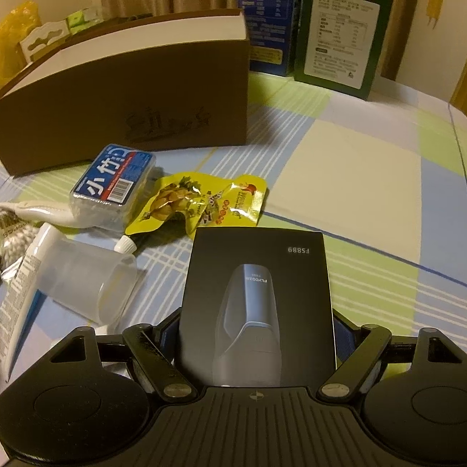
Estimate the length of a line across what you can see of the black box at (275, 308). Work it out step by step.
True span: about 6.8 cm
Edge pixels: (182, 304), (331, 311)
Span in the image = sqrt((331 - 182)^2 + (311 - 304)^2) = 149 px
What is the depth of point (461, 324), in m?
0.167
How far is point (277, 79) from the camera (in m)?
0.367
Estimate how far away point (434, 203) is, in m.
0.234
